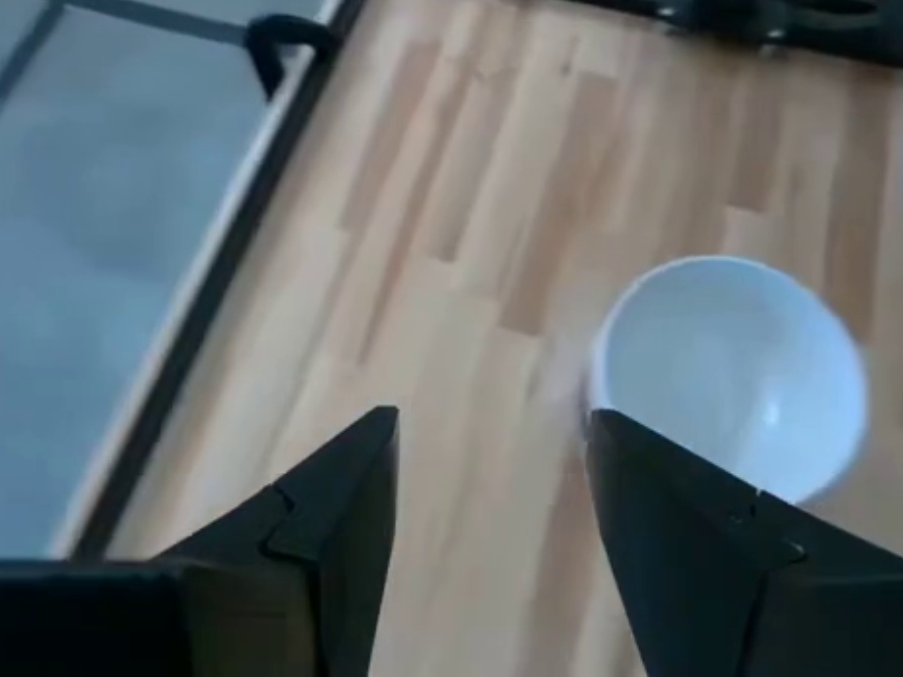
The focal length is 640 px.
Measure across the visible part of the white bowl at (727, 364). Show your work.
Real size ~ 14.9 cm
Edge pixels: (615, 307), (864, 424)
Apparent size = sqrt((864 - 615)**2 + (424 - 307)**2) = 275 px
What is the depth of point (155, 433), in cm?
52.2
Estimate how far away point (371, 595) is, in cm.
8.7
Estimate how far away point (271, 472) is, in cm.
51.4
